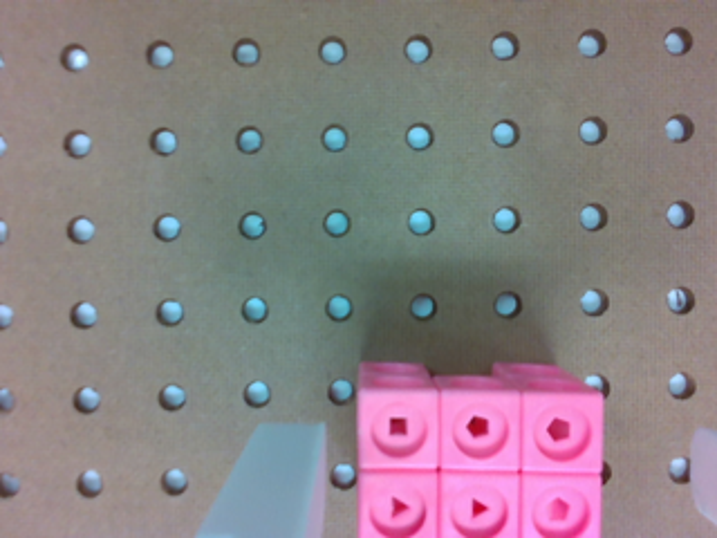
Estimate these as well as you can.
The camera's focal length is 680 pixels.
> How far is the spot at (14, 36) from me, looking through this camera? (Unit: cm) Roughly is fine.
About 20 centimeters from the camera.
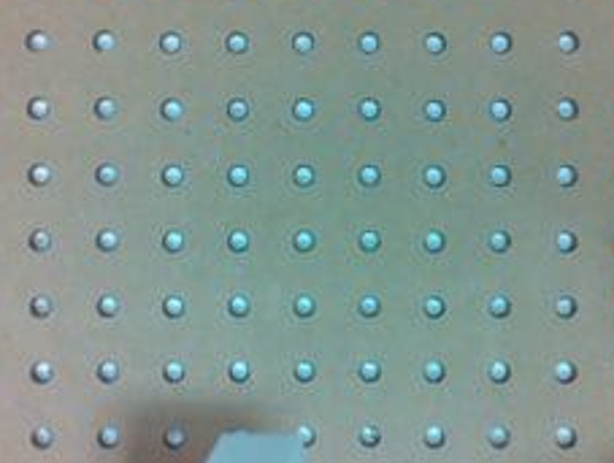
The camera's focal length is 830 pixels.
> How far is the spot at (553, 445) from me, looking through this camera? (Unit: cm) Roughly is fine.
About 32 centimeters from the camera.
